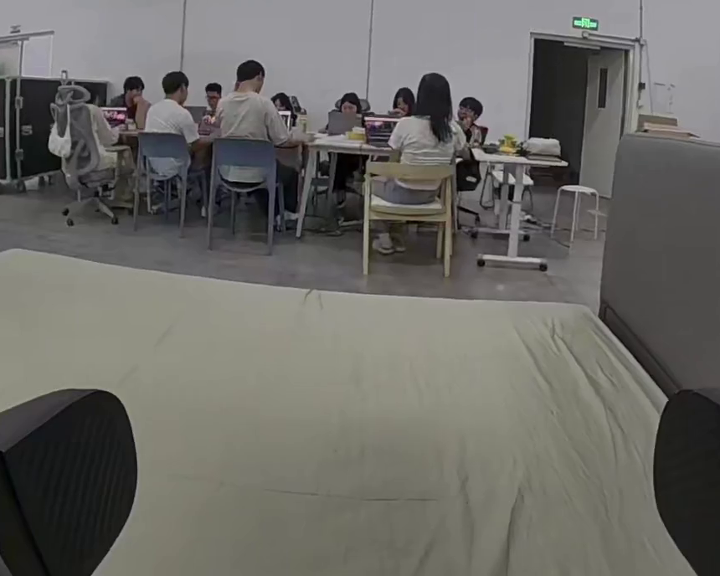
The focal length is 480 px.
Prompt: Give me the depth of point (130, 42). Use m.
Response: 5.45 m

Prompt: Estimate the camera's range to point (187, 148). Use m.
Response: 3.30 m

Prompt: If I drew a straight line from point (429, 375) to point (451, 126), how long would it be, in m?
Response: 2.09 m

